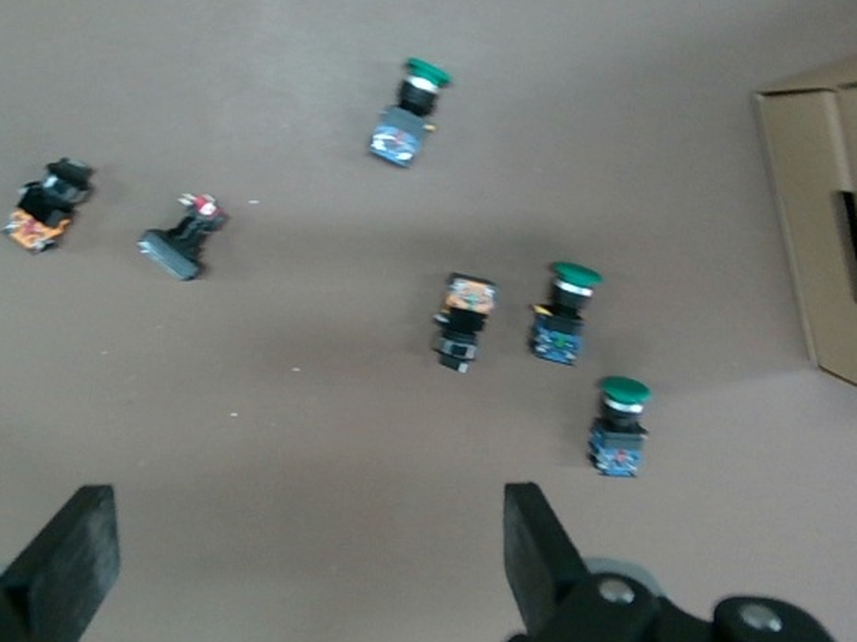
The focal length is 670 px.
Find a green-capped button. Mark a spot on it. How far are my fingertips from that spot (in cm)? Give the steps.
Where the fingertips would meet: at (309, 507), depth ≈ 16.4 cm
Green-capped button: at (620, 390), depth ≈ 54.7 cm
Ahead = object depth − fingertip depth = 54.7 − 16.4 = 38.3 cm
Right of the fingertips ≈ 23.2 cm
Down from the fingertips ≈ 4.4 cm
Distance = √(ahead² + right² + down²) = √(38.3² + 23.2² + 4.4²) = 45.0 cm
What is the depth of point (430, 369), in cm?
56.6
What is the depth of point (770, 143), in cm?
52.6
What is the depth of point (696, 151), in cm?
53.3
